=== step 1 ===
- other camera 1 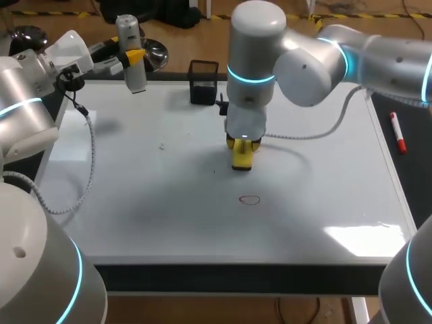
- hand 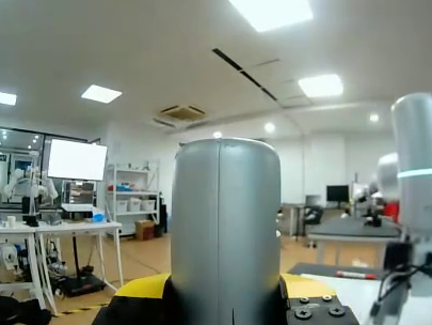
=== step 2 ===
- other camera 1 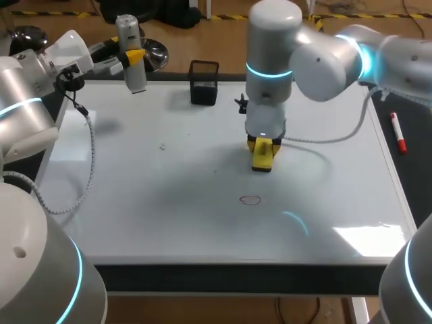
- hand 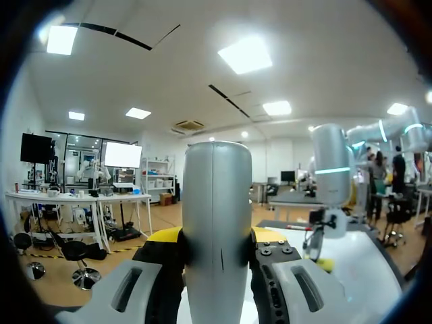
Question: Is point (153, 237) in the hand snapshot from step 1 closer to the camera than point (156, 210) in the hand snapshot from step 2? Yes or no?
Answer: No

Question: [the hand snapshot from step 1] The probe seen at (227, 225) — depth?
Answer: 0.08 metres

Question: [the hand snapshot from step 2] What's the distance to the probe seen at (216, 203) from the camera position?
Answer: 0.08 metres

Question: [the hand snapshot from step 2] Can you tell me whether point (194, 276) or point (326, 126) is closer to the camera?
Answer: Point (194, 276)

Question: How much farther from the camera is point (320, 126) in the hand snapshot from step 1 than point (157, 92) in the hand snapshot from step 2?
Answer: 2.14 metres

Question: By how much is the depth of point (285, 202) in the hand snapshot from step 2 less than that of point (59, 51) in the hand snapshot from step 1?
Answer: 0.57 metres

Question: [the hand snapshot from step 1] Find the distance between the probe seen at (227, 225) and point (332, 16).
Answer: 2.39 metres

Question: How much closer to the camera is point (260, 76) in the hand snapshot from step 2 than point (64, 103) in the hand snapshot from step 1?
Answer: 1.46 metres

